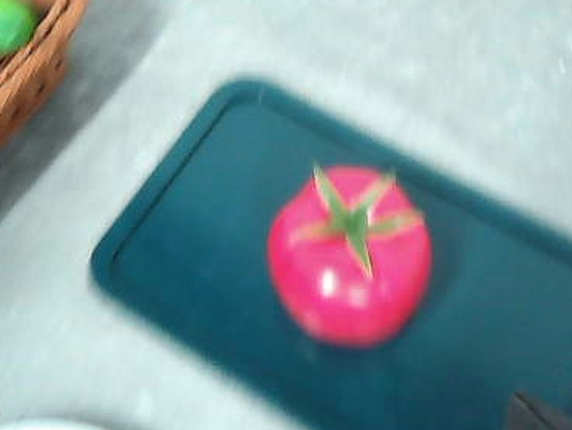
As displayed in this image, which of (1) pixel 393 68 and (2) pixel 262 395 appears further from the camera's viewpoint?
(1) pixel 393 68

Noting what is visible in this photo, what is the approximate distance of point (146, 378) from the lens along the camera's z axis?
36.2cm

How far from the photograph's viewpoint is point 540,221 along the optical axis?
380mm

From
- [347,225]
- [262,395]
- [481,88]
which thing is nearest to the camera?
[347,225]

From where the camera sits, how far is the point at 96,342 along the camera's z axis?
370mm

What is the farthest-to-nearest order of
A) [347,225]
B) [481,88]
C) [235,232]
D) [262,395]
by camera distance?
[481,88] > [235,232] > [262,395] > [347,225]

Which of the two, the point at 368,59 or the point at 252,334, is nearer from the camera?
the point at 252,334

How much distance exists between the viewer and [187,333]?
1.198 ft

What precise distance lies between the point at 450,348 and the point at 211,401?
0.126 meters

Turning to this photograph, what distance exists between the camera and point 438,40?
431mm

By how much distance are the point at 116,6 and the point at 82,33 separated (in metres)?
0.028

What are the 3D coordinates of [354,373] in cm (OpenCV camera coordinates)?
(3.5, 8.1, 35.5)

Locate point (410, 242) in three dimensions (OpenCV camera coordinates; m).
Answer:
(0.056, 0.012, 0.319)

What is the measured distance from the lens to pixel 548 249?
37.5 cm

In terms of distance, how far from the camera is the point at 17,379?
365mm

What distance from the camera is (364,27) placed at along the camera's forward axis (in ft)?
1.437

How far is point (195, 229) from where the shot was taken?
1.279 feet

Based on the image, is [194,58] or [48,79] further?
[194,58]

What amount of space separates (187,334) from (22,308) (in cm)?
9.7

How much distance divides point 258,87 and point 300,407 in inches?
7.44

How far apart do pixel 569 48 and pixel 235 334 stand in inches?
10.13

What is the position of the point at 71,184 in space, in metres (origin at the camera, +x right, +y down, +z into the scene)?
(-0.127, -0.018, 0.407)

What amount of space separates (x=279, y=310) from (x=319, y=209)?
7.2 cm
